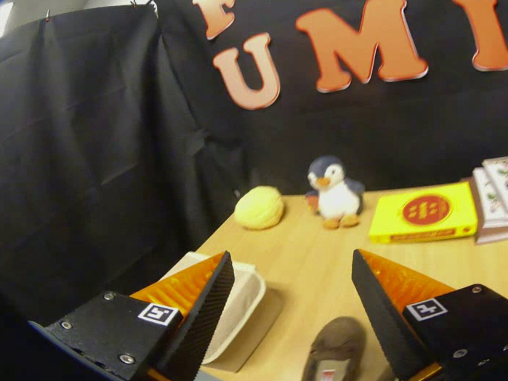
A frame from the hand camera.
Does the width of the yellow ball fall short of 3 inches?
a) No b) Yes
a
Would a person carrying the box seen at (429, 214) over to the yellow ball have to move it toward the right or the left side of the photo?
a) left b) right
a
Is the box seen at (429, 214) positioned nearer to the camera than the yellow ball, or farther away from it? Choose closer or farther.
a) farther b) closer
b
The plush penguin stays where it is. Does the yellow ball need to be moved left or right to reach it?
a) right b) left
a
